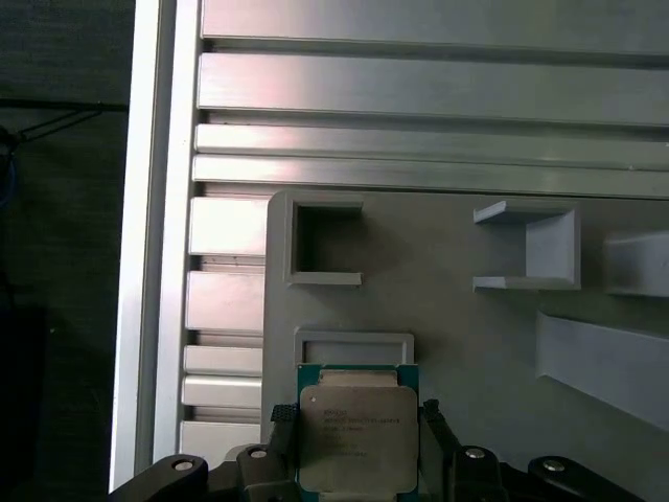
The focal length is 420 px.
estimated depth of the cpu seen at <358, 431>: 14.6 centimetres
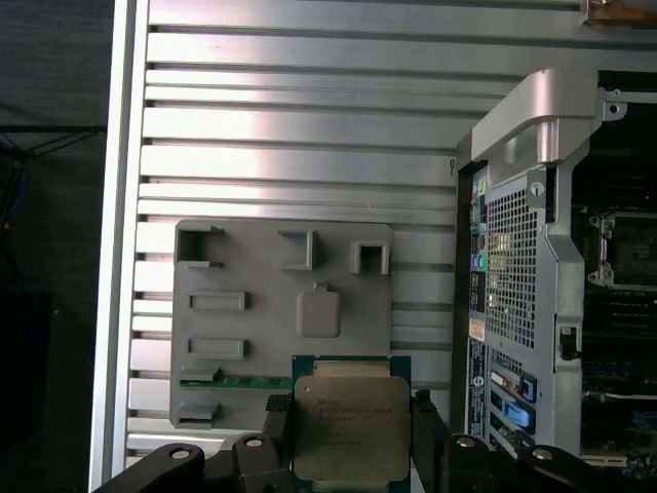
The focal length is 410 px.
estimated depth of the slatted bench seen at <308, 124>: 42.1 centimetres
